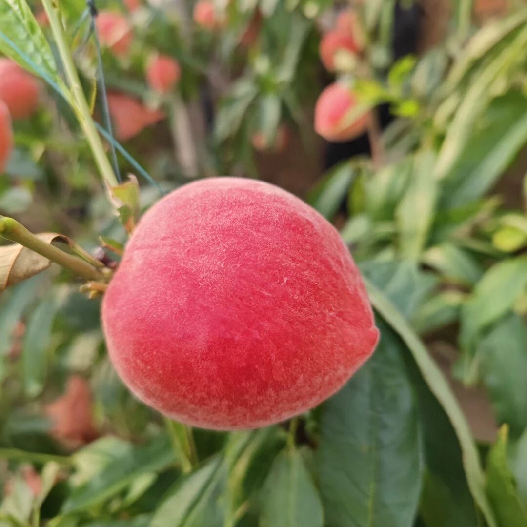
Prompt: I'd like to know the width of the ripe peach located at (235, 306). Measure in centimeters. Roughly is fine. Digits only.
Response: 7

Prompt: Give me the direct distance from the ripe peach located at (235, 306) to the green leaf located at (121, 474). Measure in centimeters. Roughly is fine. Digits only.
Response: 13

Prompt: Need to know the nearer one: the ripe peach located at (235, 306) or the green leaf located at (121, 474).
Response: ripe peach

